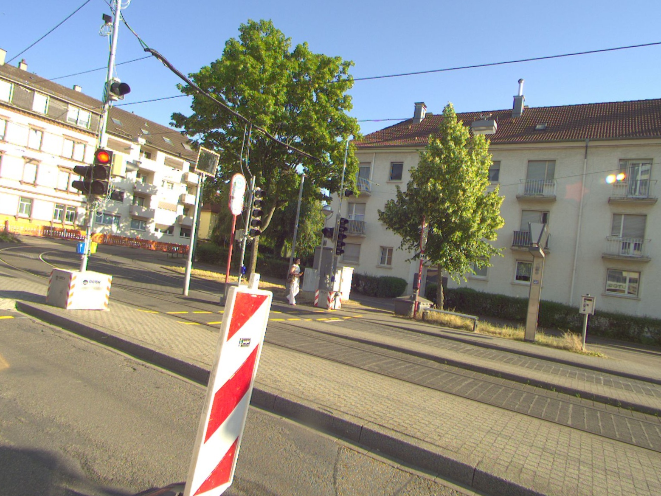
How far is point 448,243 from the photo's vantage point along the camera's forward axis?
14.7m

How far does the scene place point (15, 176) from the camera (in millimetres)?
41603

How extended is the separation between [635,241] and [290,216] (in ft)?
87.3

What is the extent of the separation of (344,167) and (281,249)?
2243cm

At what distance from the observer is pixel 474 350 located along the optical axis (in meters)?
10.6

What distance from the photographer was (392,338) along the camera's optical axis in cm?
1000

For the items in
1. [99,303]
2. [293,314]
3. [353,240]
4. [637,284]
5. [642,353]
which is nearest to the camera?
[99,303]

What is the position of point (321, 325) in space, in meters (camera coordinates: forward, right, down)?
(10.77, -0.23, 1.93)

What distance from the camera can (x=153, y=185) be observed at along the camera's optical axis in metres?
52.9

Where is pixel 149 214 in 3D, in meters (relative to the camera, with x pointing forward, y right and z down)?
(51.86, -21.97, -3.92)

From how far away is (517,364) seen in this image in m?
9.39

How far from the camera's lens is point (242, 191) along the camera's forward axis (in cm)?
1265

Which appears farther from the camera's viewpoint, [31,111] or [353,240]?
[31,111]

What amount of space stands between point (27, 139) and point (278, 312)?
139ft

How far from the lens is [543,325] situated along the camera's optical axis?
19.7 m

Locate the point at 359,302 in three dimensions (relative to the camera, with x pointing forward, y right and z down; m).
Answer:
(20.73, 1.47, 2.62)

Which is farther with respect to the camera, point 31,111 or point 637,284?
point 31,111

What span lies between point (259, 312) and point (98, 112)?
6.20 m

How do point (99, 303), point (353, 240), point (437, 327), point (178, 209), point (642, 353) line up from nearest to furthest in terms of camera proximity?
1. point (99, 303)
2. point (437, 327)
3. point (642, 353)
4. point (353, 240)
5. point (178, 209)

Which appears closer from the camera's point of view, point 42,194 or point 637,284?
point 637,284

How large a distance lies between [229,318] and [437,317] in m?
7.99

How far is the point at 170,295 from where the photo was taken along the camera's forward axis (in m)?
12.8

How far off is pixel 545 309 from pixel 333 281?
36.1ft
